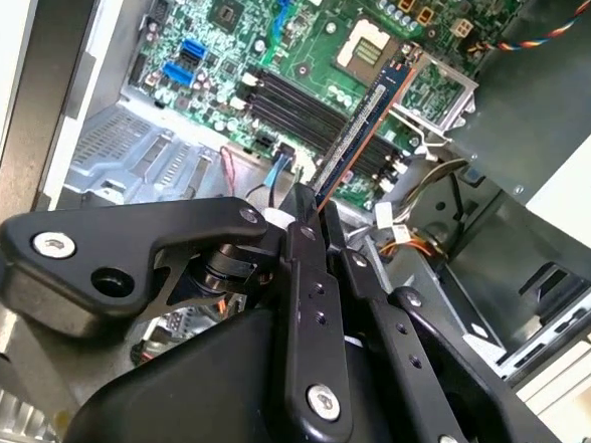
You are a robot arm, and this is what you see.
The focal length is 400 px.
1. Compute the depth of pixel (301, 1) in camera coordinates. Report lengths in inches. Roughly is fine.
12 in.
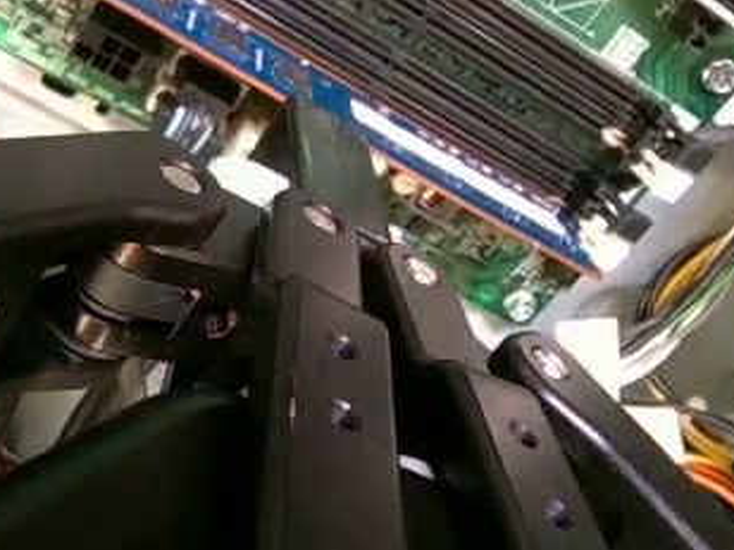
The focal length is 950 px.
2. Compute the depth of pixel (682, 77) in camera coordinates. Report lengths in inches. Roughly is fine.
9 in.
